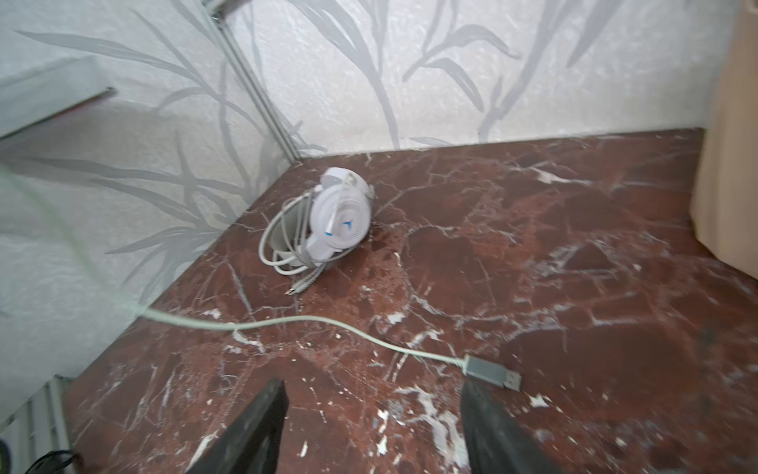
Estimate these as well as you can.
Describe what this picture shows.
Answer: A gripper's two dark fingers reach over a reddish-brown marbled surface with a pale USB cable and a white device wrapped in its cord, against leaf-patterned wallpaper.
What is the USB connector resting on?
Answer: It is resting on a dark reddish-brown, marble-patterned surface.
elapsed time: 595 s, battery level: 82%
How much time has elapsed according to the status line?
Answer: 595 s
Can you see if the plug at (492, 372) is left of the fingertips? Write 1 for yes and 0 for no.
Answer: 0
How much more must the gripper move forward for its fingers to be level with the point at (336, 221)? Tell me briefly.
Answer: Roughly 292 mm.
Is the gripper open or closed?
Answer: The gripper is open, with a wide gap between its fingers.
